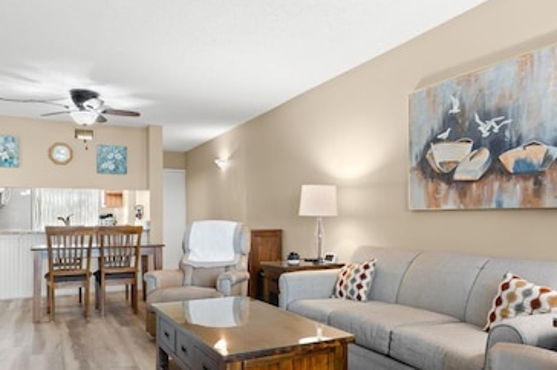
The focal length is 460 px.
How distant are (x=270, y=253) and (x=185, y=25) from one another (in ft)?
9.02

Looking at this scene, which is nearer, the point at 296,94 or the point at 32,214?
the point at 296,94

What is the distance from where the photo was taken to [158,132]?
6.72 metres

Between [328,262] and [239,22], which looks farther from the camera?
[328,262]

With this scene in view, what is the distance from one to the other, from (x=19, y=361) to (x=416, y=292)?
285cm

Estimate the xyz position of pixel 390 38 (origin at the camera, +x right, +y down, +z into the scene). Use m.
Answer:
(0.85, -1.10, 3.61)

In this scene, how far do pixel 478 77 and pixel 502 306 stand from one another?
1.51 metres

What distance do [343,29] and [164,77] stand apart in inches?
73.0

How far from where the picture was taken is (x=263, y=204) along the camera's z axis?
583cm

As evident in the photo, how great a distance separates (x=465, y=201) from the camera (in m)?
3.09

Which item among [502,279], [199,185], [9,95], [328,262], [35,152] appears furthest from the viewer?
[199,185]

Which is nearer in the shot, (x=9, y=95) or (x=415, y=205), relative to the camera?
(x=415, y=205)

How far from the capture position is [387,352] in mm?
2391

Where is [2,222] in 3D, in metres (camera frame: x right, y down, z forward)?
(-3.68, 0.51, 5.92)

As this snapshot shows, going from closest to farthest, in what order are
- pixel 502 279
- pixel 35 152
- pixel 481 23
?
pixel 502 279, pixel 481 23, pixel 35 152

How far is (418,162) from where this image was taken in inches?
136

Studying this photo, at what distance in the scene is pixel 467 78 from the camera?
3106 mm

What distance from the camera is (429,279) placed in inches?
117

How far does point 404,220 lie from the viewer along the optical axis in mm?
3605

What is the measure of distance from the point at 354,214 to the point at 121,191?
392 cm

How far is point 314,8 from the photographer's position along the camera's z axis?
10.0 feet

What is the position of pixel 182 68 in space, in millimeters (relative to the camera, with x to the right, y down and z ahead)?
(-867, -1036, 4157)

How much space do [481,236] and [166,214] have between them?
22.2ft
